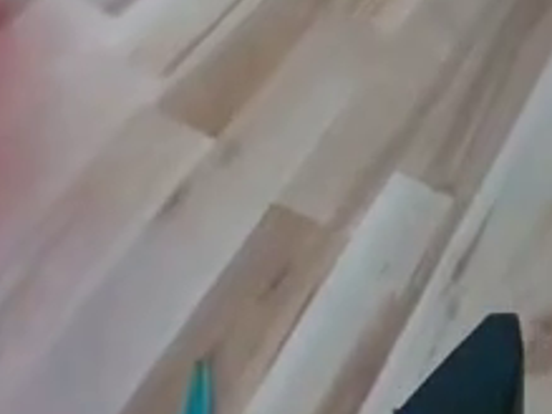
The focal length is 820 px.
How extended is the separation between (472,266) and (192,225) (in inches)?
5.42

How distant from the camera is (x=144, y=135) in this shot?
44.6 cm

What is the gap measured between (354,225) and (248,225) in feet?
0.169

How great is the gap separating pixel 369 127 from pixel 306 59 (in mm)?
59

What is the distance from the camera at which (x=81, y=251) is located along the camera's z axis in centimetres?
41.0

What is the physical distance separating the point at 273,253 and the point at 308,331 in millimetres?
45

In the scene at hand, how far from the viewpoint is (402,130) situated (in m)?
0.448

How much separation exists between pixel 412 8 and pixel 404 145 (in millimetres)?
106

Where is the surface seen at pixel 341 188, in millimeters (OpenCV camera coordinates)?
(35, -10, 427)

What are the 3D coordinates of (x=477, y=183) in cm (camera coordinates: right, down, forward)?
(10.7, -1.3, 42.9)

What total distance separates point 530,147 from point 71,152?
0.238m

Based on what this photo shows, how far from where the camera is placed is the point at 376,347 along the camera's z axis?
37.8cm

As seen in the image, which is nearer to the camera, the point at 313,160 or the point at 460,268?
the point at 460,268

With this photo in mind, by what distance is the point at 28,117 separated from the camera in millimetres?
453

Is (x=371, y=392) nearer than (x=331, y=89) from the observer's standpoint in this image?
Yes

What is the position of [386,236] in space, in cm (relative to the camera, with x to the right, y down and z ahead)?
(5.6, 1.5, 41.1)

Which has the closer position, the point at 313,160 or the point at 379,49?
the point at 313,160

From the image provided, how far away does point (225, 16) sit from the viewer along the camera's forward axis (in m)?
0.495

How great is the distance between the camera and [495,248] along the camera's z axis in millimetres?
406

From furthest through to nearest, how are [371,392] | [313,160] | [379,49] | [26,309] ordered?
[379,49] → [313,160] → [26,309] → [371,392]

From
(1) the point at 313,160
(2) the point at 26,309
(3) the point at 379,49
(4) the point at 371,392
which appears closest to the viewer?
(4) the point at 371,392

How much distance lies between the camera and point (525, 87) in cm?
46.7

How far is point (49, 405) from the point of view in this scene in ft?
1.212
